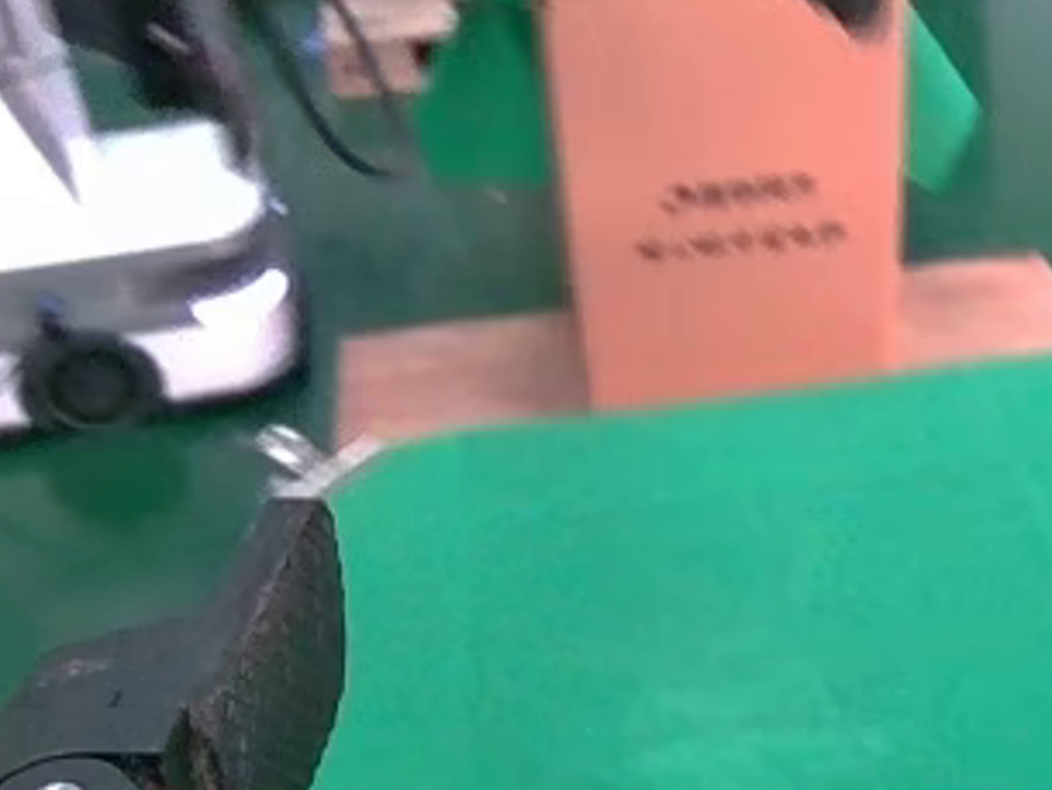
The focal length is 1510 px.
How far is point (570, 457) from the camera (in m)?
0.93
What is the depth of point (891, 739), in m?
0.73
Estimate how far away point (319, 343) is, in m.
2.10
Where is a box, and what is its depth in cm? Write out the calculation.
Pixel: (729, 105)
Edges: (554, 124), (903, 84)
Span in pixels = √((903 - 554)² + (124 - 84)²) = 351 px
Physical span ≈ 35.7 cm
Distance from the camera = focal length · physical span / span in pixels = 1510 · 35.7 / 351 = 153.6 cm
